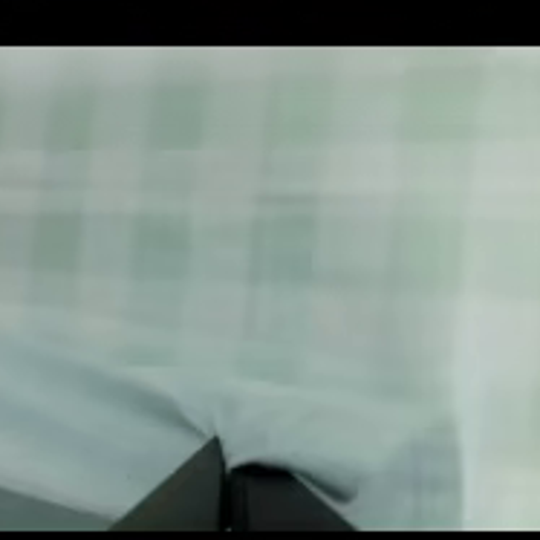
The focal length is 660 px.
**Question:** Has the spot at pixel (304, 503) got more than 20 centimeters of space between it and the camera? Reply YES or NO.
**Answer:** NO.

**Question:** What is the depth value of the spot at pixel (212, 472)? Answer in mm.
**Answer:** About 160 millimeters.

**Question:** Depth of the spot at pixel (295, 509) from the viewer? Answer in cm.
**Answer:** About 13.7 centimeters.

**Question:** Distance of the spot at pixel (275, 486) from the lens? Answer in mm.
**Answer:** About 150 millimeters.

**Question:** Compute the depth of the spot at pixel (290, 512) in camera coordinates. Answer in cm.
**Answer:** About 13.5 centimeters.

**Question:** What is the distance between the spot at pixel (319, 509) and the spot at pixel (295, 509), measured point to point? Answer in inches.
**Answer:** About 0.2 inches.

